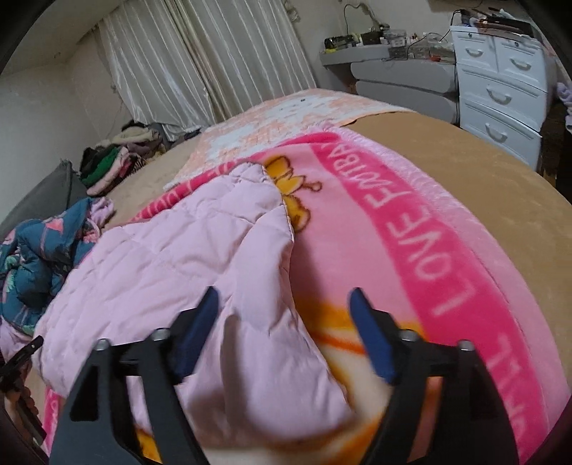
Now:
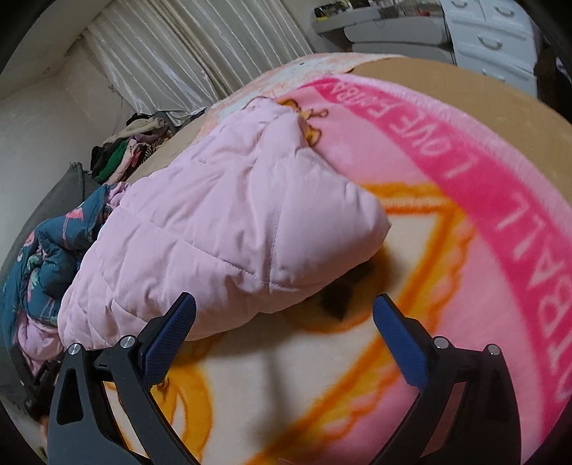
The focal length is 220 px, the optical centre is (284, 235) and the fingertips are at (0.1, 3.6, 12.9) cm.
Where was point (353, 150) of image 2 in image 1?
[342, 253]
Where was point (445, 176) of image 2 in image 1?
[434, 312]
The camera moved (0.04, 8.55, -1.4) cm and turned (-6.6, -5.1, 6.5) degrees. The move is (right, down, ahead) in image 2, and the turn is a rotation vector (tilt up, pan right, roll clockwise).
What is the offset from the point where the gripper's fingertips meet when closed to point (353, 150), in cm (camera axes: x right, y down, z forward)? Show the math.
In image 1: (342, 253)
Lens distortion: too large to triangulate
Estimated depth ≈ 23.5 cm
Right of the camera ≈ 8.1 cm
Down from the camera ≈ -10.0 cm
Offset = (right, down, depth) − fingertips = (8.1, -10.0, 23.5) − (0.1, 3.6, 12.9) = (8.0, -13.6, 10.6) cm
Would closing now pinch that exact spot? no
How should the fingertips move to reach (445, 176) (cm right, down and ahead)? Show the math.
In image 1: (434, 312)
Lens distortion: too large to triangulate
Estimated depth ≈ 15.2 cm
Right of the camera ≈ 14.4 cm
Down from the camera ≈ -5.3 cm
Offset = (right, down, depth) − fingertips = (14.4, -5.3, 15.2) − (0.1, 3.6, 12.9) = (14.3, -8.9, 2.3) cm
Would closing now pinch that exact spot? no
